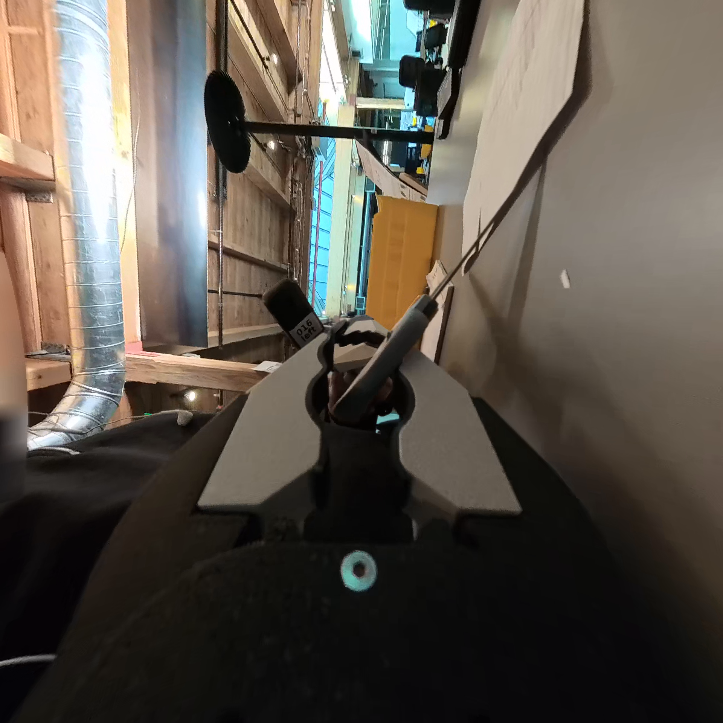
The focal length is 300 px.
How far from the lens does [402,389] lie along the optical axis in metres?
0.103

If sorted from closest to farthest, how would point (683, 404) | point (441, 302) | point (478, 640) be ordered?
1. point (478, 640)
2. point (683, 404)
3. point (441, 302)

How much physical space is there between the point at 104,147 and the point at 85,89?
24.6 cm

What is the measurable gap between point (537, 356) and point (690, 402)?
0.065 m

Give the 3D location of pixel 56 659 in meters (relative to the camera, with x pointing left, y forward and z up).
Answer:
(0.044, 0.044, -0.043)

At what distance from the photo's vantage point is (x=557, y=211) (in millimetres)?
121

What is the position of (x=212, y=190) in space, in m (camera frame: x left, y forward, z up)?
(1.756, 3.568, 2.013)

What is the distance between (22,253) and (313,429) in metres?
3.038

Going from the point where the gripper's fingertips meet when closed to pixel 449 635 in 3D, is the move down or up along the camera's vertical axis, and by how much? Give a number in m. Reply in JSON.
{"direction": "down", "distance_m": 0.053}

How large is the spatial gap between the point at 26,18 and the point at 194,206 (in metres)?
1.307

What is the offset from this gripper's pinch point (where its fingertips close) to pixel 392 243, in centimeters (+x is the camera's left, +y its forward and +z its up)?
(-5.1, 35.1, 18.2)

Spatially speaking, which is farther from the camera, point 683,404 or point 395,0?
point 395,0

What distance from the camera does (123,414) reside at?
225.9 cm

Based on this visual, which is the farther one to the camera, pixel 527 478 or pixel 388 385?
pixel 388 385

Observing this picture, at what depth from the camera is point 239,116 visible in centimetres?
158.1

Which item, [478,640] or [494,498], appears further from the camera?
[494,498]

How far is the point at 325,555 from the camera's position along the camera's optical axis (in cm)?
5.2

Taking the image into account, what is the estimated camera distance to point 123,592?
0.050m

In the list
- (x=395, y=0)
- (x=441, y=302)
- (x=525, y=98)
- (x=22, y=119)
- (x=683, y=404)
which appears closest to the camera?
(x=683, y=404)

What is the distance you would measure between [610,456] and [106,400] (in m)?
2.390

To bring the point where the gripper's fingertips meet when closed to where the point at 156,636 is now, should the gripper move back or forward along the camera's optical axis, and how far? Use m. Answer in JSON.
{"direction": "back", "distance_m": 0.110}

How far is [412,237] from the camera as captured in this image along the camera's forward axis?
1.645ft

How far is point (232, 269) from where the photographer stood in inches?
182.11

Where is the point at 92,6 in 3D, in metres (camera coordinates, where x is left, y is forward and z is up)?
(1.345, 1.516, 1.776)

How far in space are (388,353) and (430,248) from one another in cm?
45.0

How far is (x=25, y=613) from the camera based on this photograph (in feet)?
0.555

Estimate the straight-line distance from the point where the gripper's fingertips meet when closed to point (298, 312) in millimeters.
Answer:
230
